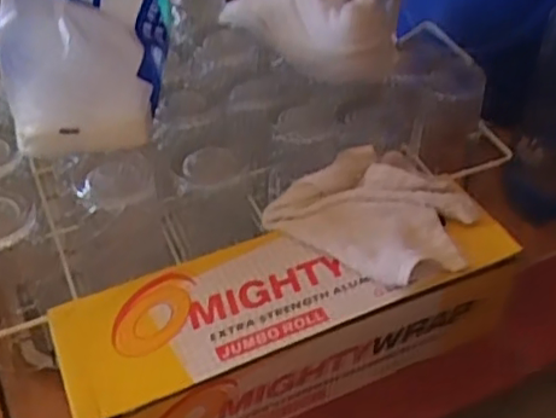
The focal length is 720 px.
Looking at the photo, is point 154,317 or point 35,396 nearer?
point 154,317

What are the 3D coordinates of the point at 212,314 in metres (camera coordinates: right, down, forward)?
(-0.047, 0.077, 0.532)

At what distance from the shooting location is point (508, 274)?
0.605 metres

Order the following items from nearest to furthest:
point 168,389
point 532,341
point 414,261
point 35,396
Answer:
point 168,389, point 414,261, point 35,396, point 532,341

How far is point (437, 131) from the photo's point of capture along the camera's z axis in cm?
67.8

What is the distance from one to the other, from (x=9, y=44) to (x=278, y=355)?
0.962 ft

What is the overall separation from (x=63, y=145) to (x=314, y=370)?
0.844ft

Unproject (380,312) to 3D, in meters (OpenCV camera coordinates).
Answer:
(0.077, 0.078, 0.547)

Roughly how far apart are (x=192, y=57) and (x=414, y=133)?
0.222 m

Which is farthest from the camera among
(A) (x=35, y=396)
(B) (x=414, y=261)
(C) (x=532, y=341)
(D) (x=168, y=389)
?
(C) (x=532, y=341)

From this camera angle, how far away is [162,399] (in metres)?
0.488

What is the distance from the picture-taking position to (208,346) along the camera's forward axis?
513mm

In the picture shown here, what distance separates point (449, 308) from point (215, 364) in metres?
0.205

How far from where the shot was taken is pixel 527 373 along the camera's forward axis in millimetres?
642

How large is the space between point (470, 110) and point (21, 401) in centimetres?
45.8

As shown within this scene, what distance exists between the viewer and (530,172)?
72.6 centimetres

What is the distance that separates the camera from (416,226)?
58.4cm

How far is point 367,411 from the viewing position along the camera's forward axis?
608 millimetres

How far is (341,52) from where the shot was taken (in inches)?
23.35

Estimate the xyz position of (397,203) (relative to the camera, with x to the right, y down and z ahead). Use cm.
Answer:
(9.9, -0.5, 59.8)

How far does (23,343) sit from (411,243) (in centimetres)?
32.6

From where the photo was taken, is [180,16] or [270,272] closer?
[270,272]

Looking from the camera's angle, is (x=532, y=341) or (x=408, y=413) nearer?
(x=408, y=413)
